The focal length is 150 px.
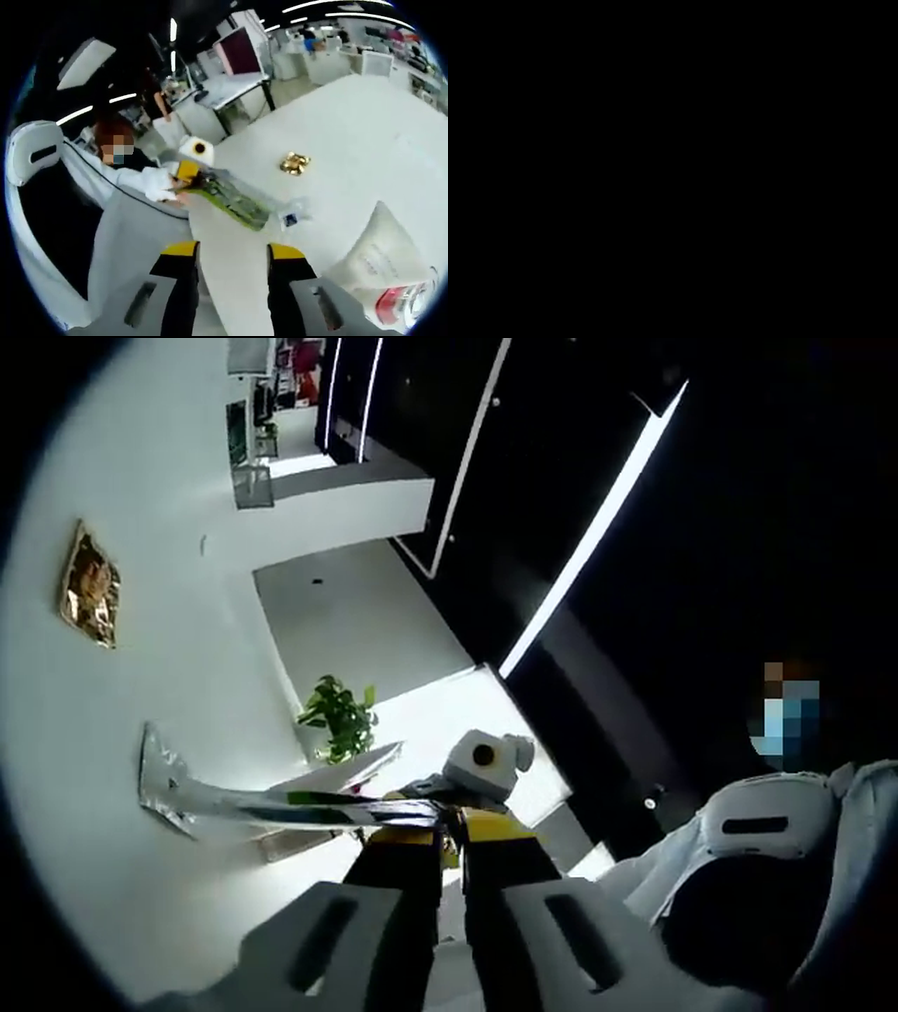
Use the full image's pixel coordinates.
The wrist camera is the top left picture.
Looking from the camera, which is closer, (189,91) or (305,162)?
(305,162)

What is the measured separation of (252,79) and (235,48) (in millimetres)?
183

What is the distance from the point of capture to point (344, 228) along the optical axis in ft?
0.597

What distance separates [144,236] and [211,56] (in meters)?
4.552

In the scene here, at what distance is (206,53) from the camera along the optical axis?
312.4 centimetres

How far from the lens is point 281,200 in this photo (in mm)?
280

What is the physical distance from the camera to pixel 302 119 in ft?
1.404

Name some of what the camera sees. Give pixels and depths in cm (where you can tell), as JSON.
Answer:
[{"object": "white bag", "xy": [382, 256]}, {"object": "green packet", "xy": [234, 199]}, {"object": "white chair", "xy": [31, 151]}, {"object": "table", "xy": [349, 132], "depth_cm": 30.4}]

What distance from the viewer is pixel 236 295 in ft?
0.614

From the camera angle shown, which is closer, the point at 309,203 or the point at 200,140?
the point at 309,203

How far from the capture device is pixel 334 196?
23.0 centimetres

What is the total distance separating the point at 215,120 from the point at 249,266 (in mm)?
1791

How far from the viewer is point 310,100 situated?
1.625 feet

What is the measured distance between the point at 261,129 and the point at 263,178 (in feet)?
0.728

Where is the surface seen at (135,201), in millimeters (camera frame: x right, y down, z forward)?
(-235, 65, 297)

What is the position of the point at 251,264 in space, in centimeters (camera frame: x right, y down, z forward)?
(3.0, 15.1, 21.9)

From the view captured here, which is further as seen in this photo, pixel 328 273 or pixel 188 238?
pixel 188 238

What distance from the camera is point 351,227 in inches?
6.93
